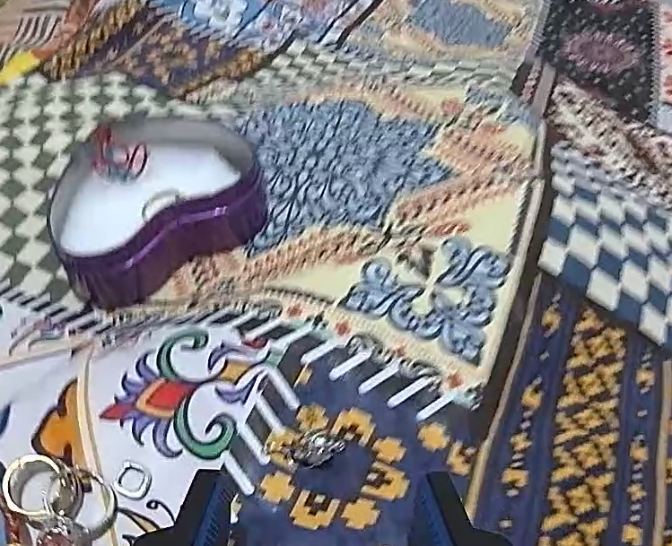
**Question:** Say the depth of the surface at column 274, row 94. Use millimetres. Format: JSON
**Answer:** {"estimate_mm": 383}

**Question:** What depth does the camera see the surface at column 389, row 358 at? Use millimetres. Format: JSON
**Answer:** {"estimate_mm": 178}

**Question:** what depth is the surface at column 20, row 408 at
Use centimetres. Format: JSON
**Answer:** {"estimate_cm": 16.2}

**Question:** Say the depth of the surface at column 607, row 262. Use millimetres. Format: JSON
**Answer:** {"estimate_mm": 223}

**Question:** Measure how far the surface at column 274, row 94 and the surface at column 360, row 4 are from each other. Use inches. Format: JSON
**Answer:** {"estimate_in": 9.0}

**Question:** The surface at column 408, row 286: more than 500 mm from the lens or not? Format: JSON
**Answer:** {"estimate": false}

